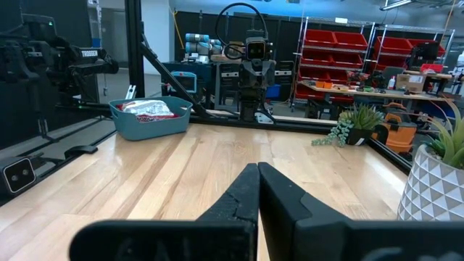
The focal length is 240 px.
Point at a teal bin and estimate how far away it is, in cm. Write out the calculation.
Position in the image: (151, 121)
Edge pixels: (114, 121), (189, 116)
Size in pixels = √((189 - 114)² + (121 - 116)²) = 75 px
Real size ≈ 19.0 cm
Depth = focal length × real size / size in pixels = 240 × 19.0 / 75 = 60.8 cm
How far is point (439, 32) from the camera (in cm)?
374.6
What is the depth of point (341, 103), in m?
3.133
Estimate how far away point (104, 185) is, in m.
0.400
